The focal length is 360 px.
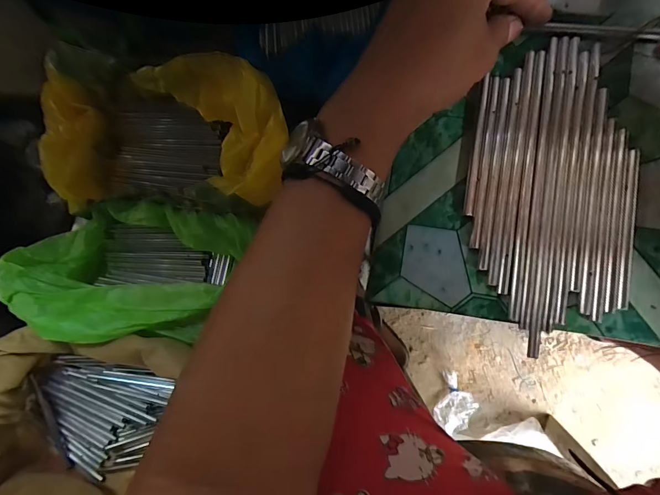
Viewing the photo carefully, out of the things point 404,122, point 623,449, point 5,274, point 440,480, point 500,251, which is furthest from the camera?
point 623,449

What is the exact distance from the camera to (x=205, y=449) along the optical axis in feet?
0.547

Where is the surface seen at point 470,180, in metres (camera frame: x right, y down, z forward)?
(0.092, -0.043, 0.236)

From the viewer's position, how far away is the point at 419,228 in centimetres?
24.2

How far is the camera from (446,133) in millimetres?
245

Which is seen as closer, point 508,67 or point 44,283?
point 508,67

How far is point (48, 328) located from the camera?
13.65 inches

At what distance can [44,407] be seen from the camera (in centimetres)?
40.0

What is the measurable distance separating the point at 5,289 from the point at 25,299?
25mm

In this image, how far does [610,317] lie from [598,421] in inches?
28.53

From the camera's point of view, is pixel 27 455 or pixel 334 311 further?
pixel 27 455

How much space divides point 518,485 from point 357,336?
0.939ft

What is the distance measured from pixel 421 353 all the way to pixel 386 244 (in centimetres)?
63.4

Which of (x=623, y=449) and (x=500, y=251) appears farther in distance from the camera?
(x=623, y=449)

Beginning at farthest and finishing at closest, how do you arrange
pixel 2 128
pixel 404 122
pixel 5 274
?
pixel 2 128
pixel 5 274
pixel 404 122

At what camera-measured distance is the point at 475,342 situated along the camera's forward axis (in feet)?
2.612

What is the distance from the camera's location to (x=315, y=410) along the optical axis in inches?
7.62

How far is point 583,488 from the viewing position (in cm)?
38.7

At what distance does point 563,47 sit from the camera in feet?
0.770

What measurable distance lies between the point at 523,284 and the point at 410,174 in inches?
3.93

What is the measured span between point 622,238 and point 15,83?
689mm

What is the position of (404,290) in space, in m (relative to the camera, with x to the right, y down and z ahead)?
(0.049, 0.028, 0.239)

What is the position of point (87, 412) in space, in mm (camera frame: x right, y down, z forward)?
(-265, 181, 396)
